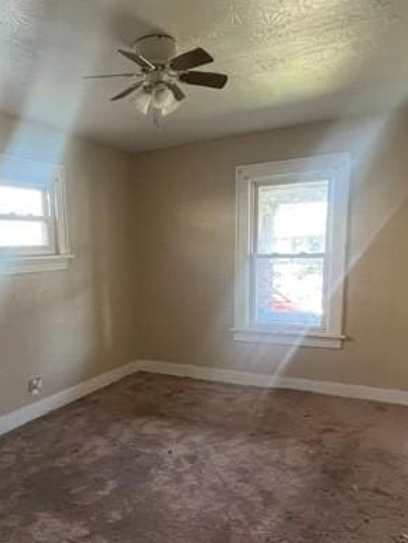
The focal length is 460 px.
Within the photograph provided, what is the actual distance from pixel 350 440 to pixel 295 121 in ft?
8.90

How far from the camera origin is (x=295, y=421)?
3.70m

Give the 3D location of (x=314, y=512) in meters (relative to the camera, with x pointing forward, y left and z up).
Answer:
(2.40, -0.58, -1.30)

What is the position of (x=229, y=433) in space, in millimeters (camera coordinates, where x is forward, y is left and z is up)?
(3440, -185, -1262)

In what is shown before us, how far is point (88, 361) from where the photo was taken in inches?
173

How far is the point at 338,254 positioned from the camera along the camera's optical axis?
4344 millimetres

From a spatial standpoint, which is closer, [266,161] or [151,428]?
[151,428]

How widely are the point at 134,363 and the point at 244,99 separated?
9.80 ft

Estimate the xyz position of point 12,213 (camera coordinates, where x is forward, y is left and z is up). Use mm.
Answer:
(3586, 1549, 449)

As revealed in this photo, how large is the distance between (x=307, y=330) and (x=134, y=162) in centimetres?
255

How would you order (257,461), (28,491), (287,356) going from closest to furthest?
(28,491), (257,461), (287,356)

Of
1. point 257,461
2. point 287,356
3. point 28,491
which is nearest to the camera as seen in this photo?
point 28,491

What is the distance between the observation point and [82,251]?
436 cm

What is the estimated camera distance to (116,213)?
192 inches

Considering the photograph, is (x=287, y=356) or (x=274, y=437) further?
(x=287, y=356)

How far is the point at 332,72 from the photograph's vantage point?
10.5 ft

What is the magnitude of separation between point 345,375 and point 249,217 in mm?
1750

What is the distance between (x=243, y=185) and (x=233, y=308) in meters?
1.21

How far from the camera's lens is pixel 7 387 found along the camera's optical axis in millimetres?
3434

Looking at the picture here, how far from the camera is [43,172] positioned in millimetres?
3874

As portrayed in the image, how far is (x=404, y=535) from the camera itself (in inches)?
88.2

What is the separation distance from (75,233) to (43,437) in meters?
1.91
